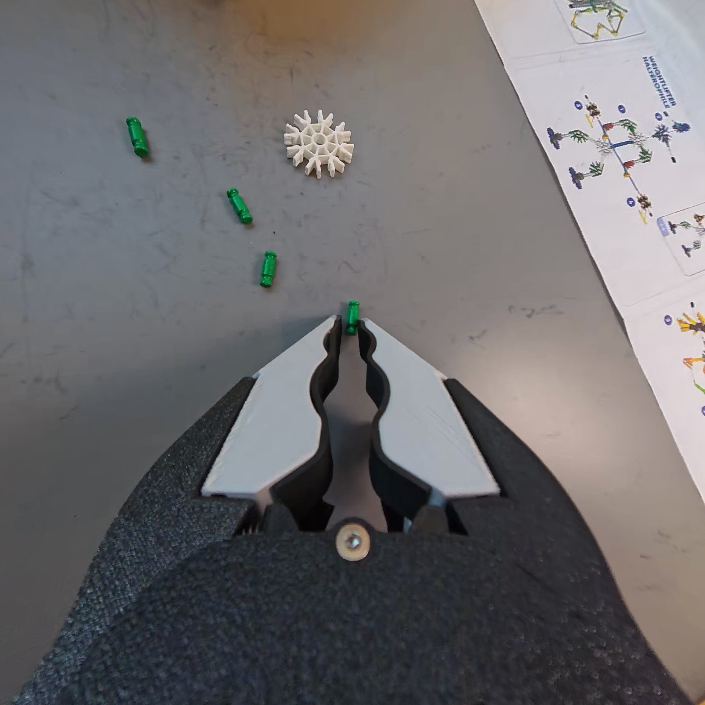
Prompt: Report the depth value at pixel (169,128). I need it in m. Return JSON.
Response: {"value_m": 0.155}

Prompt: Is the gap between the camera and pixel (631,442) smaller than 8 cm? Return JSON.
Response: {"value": false}

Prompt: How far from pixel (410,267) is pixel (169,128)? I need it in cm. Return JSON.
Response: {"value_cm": 14.7}

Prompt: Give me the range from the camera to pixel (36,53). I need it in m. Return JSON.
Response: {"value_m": 0.148}

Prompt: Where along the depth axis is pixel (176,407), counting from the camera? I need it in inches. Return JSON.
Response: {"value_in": 5.4}

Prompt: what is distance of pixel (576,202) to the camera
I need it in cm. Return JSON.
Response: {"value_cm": 19.6}

